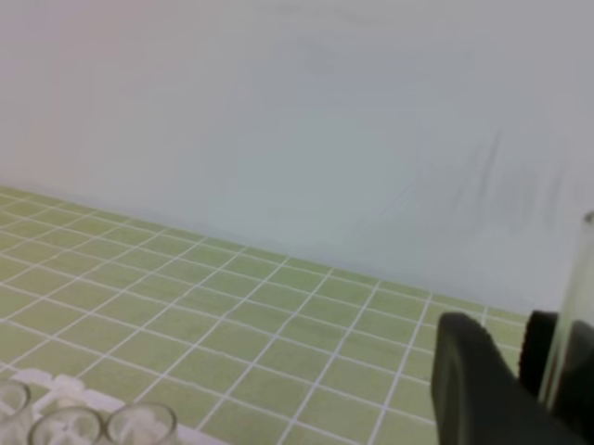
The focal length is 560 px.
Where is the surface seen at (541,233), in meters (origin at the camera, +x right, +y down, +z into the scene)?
(0.214, -0.004, 0.479)

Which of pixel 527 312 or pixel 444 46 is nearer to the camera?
pixel 444 46

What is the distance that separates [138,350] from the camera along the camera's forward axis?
0.407m

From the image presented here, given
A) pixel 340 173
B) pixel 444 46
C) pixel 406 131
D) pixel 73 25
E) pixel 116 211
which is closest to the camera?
pixel 444 46

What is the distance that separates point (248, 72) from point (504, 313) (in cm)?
32.0

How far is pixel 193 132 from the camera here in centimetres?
57.6

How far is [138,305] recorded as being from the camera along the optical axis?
466 mm

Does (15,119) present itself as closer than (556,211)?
No

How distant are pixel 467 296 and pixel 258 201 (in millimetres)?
222

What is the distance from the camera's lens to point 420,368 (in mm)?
416

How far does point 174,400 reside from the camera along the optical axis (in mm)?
361

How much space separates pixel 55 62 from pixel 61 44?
2.3 centimetres

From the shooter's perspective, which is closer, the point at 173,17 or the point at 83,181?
the point at 173,17

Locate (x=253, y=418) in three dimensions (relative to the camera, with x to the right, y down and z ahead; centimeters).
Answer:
(-2.1, 11.2, 35.2)

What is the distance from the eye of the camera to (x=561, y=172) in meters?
0.455

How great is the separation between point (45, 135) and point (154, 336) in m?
0.349

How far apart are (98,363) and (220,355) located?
0.273 feet

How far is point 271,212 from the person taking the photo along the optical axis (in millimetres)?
575

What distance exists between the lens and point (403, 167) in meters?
0.504

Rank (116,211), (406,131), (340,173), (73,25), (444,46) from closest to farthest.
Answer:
(444,46) → (406,131) → (340,173) → (73,25) → (116,211)

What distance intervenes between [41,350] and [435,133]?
0.353 metres

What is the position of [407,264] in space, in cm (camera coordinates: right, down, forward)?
(11.5, 2.5, 53.7)

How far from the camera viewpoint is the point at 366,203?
53.1 centimetres
